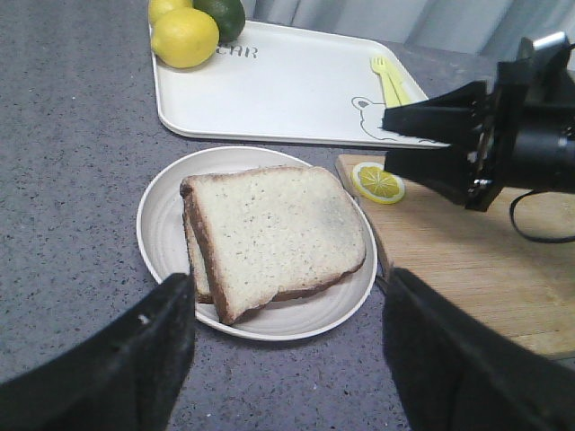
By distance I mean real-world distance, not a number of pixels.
Euclidean distance point (193,375) to point (469,413): 0.243 m
closest to lens, point (469,413) or point (545,145): point (469,413)
farther object (point (68,347) | point (562,396)): point (68,347)
point (346,134) depth from viewpoint: 0.524 m
Euclidean point (313,58)–point (545,145): 0.404 m
point (313,58) camera distance: 0.631 m
